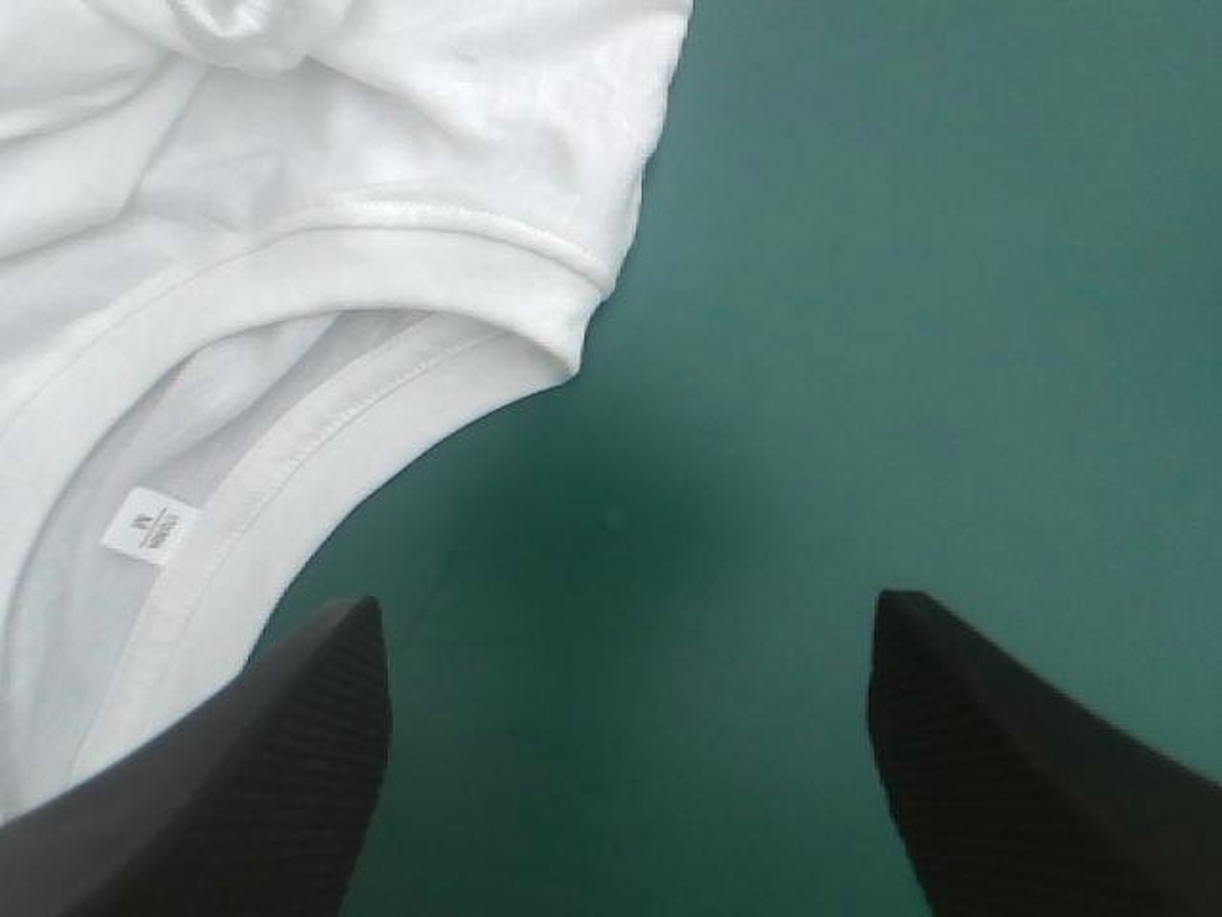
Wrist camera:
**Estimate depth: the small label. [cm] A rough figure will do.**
Around 22 centimetres.

